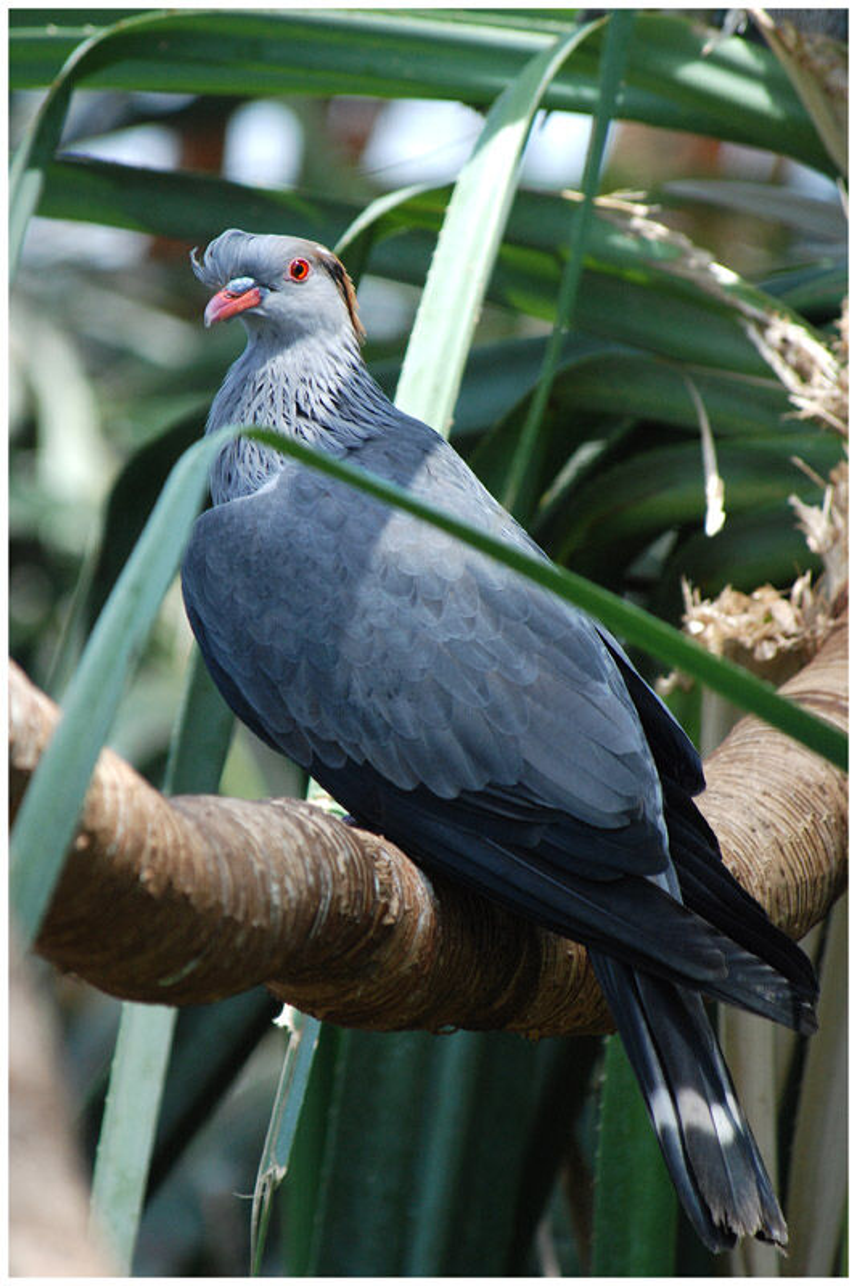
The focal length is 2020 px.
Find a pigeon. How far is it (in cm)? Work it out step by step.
Position in the image: (471, 711)
Edges: (198, 261), (785, 1241)
Size in the image = √((785 - 198)² + (1241 - 261)²) = 1142 px
Physical size ≈ 40.5 cm
Distance = focal length × physical size / size in the image = 2020 × 40.5 / 1142 = 71.6 cm
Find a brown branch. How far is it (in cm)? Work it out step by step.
Position in the image: (377, 899)
Edges: (49, 918), (840, 854)
Size in the image = √((840 - 49)² + (918 - 854)²) = 794 px
Physical size ≈ 23.1 cm
Distance = focal length × physical size / size in the image = 2020 × 23.1 / 794 = 58.8 cm
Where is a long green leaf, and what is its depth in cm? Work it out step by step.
Position in the image: (434, 68)
Edges: (16, 36), (795, 94)
Size in the image = √((795 - 16)² + (94 - 36)²) = 781 px
Physical size ≈ 33.6 cm
Distance = focal length × physical size / size in the image = 2020 × 33.6 / 781 = 86.9 cm
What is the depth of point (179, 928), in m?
0.532
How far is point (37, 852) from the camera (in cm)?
45.6
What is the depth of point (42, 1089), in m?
0.396
